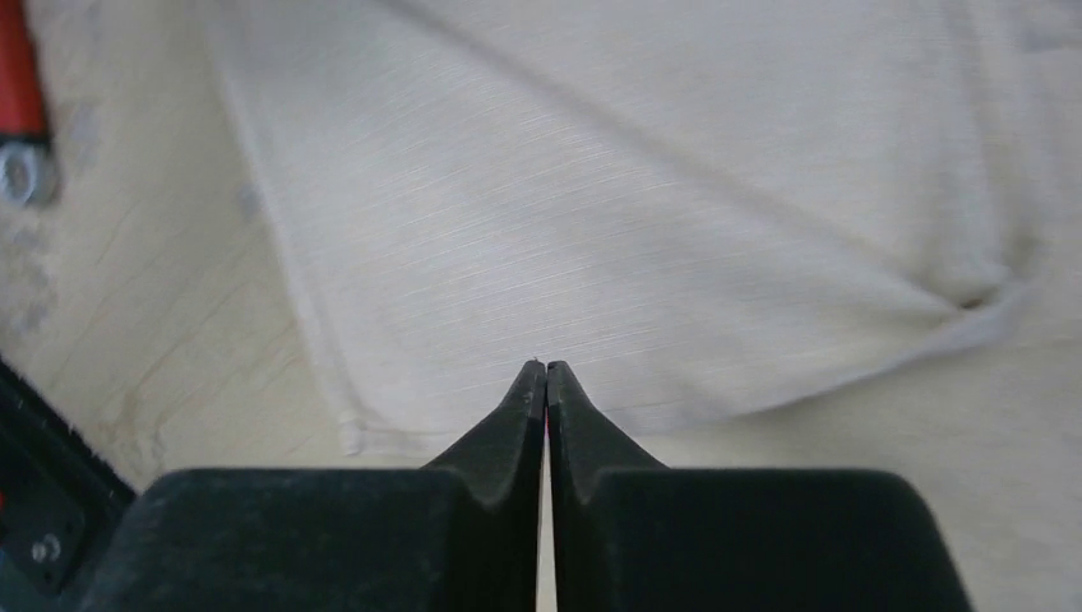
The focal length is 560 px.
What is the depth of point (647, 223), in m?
0.193
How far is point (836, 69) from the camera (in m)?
0.169
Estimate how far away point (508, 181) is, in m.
0.207
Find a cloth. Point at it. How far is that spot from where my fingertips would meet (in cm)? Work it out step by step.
Where the fingertips would meet: pixel (545, 372), depth ≈ 15.0 cm
Cloth: pixel (704, 198), depth ≈ 18.6 cm
Ahead = object depth − fingertip depth = 18.6 − 15.0 = 3.6 cm
Right of the fingertips ≈ 5.3 cm
Down from the fingertips ≈ -5.4 cm
Distance = √(ahead² + right² + down²) = √(3.6² + 5.3² + (-5.4)²) = 8.4 cm
